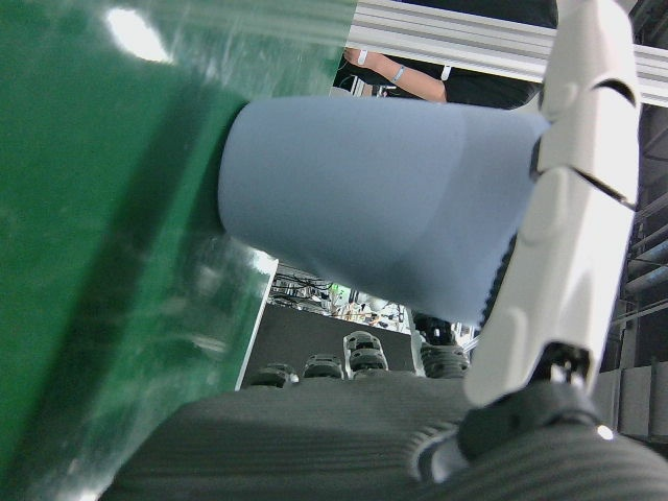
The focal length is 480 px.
Prompt: Find the distance between the cup near (377, 209) and the camera.
Response: Close to 11.8 centimetres.

Prompt: Find the distance between the spot at (230, 409) and the camera.
Response: Close to 9.1 centimetres.

Prompt: Find the distance between the spot at (325, 69) and the camera.
Response: Close to 27.8 centimetres.

Prompt: Find the distance between the spot at (77, 190) and the camera.
Response: Close to 7.1 centimetres.

